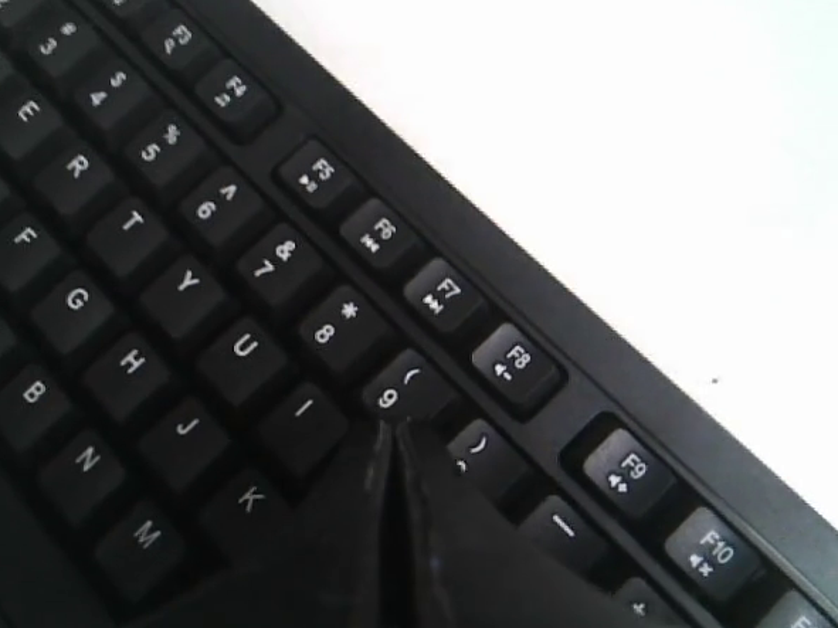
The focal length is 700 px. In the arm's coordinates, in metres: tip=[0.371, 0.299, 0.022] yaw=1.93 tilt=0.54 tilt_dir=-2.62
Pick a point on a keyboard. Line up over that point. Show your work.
Keyboard: at (200, 268)
Where the gripper would land: (396, 499)
Error right in the picture ≈ -0.043 m
Error up in the picture ≈ 0.046 m
Picture right, in the arm's axes = (cos(yaw), sin(yaw)) = (cos(1.93), sin(1.93)) = (-0.352, 0.936)
Picture up, in the arm's axes = (-sin(yaw), cos(yaw)) = (-0.936, -0.352)
Move = error right × picture right + error up × picture up = -0.043 × (-0.352, 0.936) + 0.046 × (-0.936, -0.352) = (-0.028, -0.056) m
Target = tip + move = (0.371, 0.299) + (-0.028, -0.056) = (0.343, 0.243) m
Length of the move = √((-0.028)² + (-0.056)²) = 0.063 m
Already lined up (within 0.02 m)? 0.063 ≥ 0.02, so no
